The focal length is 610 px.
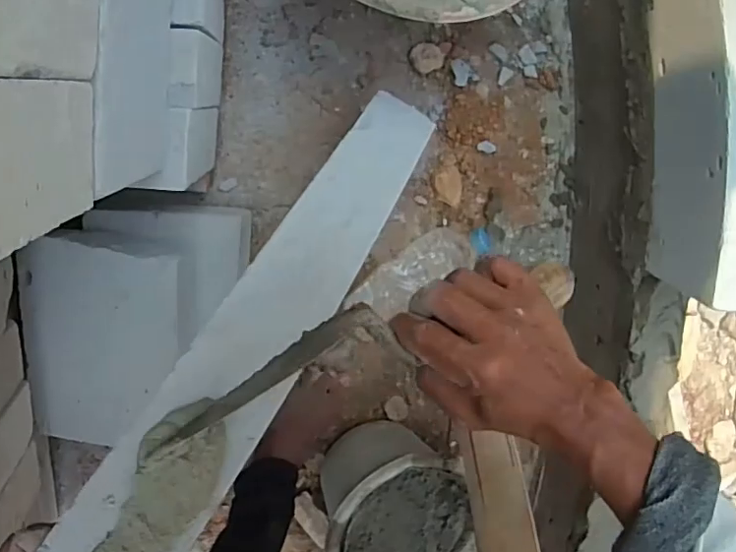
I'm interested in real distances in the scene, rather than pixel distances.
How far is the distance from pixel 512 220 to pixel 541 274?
449 mm

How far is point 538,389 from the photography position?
351 mm

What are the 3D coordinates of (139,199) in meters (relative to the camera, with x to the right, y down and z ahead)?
(-0.285, -0.102, 0.725)

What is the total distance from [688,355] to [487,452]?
55.4cm

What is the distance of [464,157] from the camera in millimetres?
806

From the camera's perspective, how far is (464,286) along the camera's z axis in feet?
1.192

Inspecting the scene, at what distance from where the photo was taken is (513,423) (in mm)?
355

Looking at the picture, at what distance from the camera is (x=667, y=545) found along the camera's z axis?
0.299 m

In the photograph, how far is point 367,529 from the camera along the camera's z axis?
81.2cm

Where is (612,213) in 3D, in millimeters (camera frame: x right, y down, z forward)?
(304, -81, 698)

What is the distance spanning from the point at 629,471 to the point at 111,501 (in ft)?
1.037

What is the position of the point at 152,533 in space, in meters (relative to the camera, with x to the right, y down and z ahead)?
(-0.119, 0.150, 0.311)

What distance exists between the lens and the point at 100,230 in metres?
0.661

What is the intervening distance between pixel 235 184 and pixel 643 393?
0.566 metres

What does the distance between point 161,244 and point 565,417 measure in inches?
18.66

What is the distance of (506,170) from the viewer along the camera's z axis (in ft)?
2.679

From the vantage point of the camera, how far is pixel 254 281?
45.0cm
